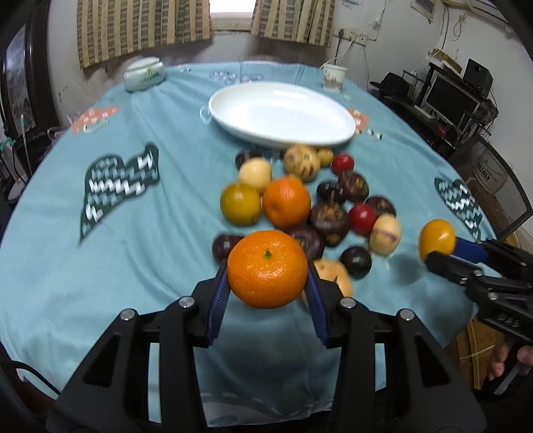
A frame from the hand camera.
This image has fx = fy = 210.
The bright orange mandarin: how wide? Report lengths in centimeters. 4.2
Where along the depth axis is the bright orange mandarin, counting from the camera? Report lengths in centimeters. 9.4
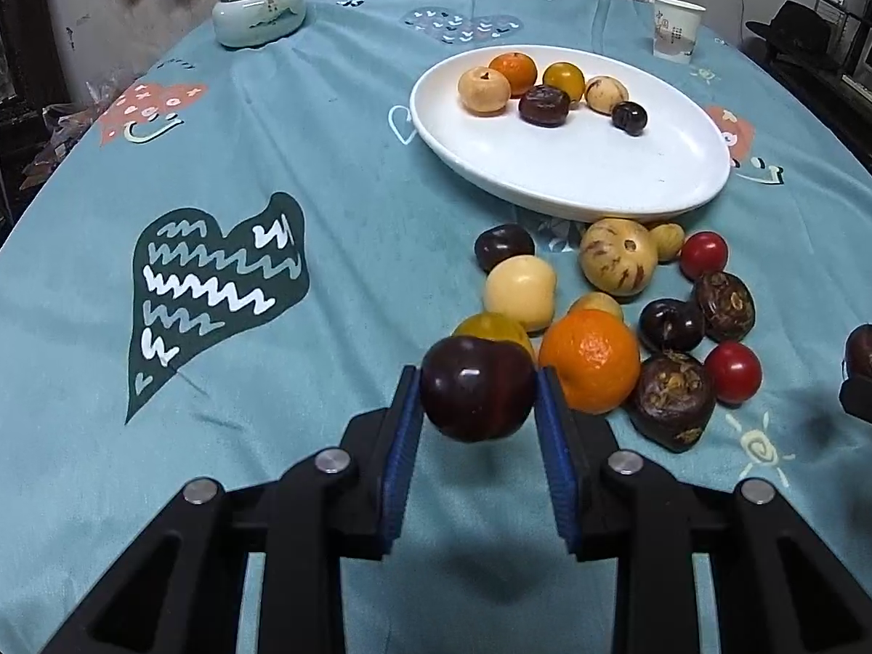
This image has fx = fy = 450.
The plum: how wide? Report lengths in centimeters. 3.0
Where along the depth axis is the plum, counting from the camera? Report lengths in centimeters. 10.8
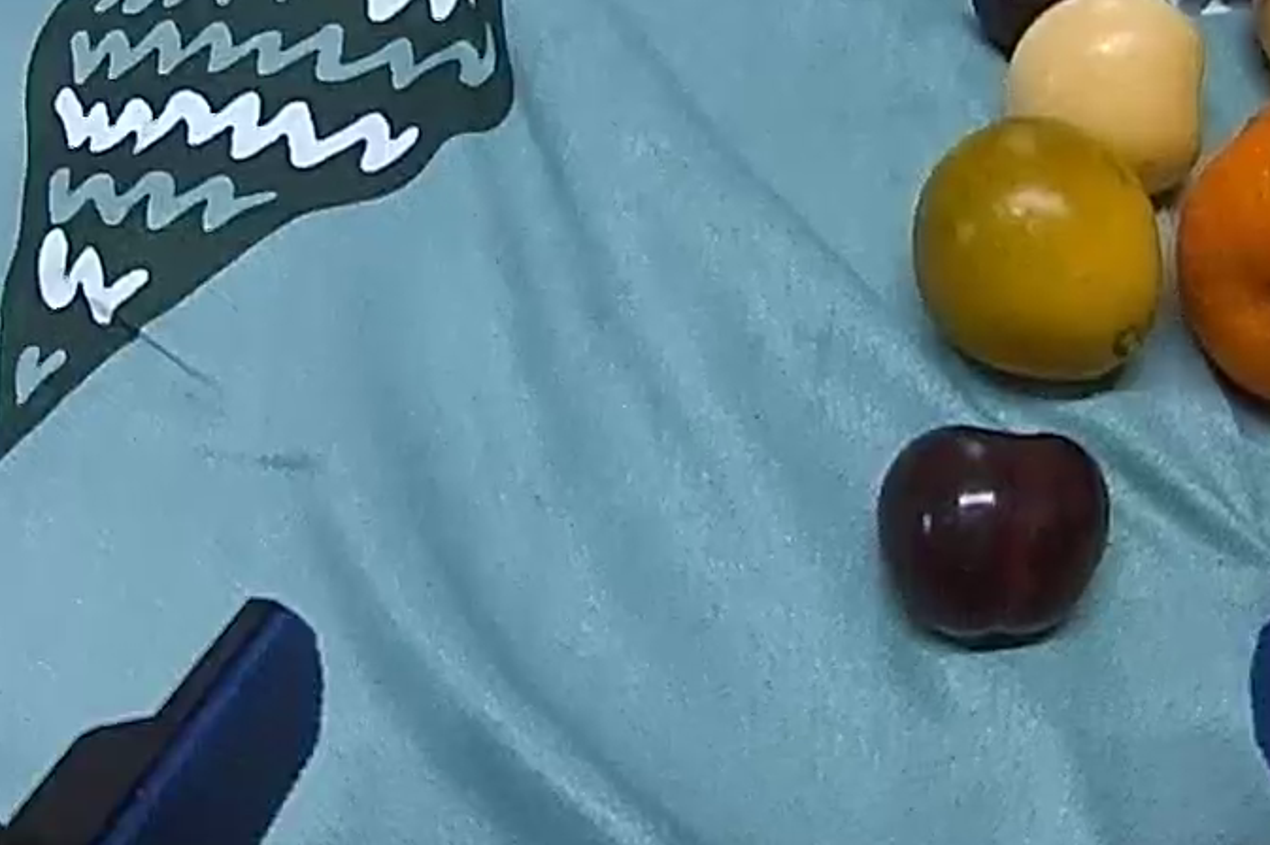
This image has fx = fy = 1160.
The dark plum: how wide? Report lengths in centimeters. 3.1
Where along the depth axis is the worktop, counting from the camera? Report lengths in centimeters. 18.4
